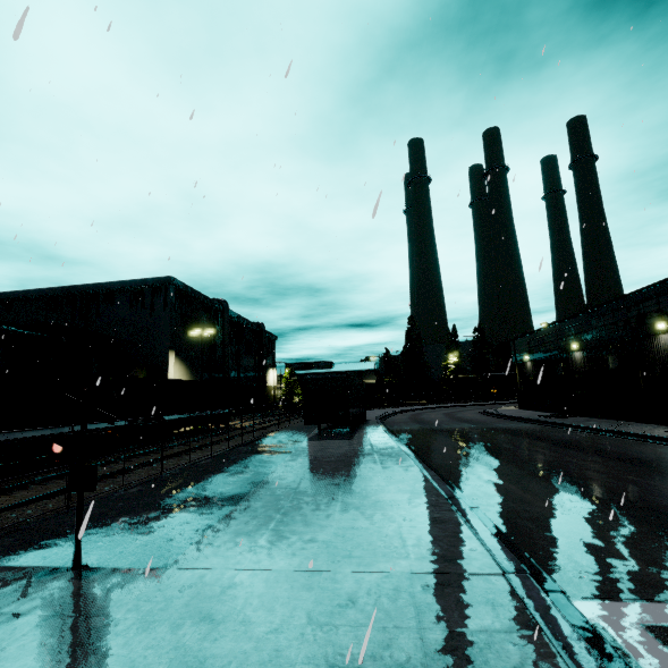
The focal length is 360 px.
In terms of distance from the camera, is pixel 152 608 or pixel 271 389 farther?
pixel 271 389

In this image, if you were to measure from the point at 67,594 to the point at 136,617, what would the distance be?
141 centimetres

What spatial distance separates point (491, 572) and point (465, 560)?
1.42 ft

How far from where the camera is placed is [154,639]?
151 inches

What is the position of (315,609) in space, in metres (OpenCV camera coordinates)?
(-0.22, 3.34, 4.29)

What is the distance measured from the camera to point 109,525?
8178 millimetres

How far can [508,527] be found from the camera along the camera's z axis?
7.31 metres

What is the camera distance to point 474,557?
550 centimetres

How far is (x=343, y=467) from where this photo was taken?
1263cm

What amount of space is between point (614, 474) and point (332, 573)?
34.7 ft

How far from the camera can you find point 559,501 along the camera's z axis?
8.84 meters

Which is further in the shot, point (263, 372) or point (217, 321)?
point (263, 372)

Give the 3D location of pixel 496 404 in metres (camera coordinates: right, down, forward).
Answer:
(26.28, 11.62, 59.51)

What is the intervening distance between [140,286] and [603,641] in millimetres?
42519

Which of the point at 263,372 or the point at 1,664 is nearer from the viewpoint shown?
the point at 1,664

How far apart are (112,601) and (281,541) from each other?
2.65 m

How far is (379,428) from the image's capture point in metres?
26.4

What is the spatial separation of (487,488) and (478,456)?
521cm

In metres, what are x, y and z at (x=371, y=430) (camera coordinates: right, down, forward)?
(2.55, 6.74, 25.02)

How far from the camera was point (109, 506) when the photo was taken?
31.2 ft

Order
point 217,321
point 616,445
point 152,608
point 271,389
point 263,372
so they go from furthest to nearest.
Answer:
1. point 271,389
2. point 263,372
3. point 217,321
4. point 616,445
5. point 152,608

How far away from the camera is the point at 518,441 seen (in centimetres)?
1877

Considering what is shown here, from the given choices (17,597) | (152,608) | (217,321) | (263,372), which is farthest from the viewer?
(263,372)
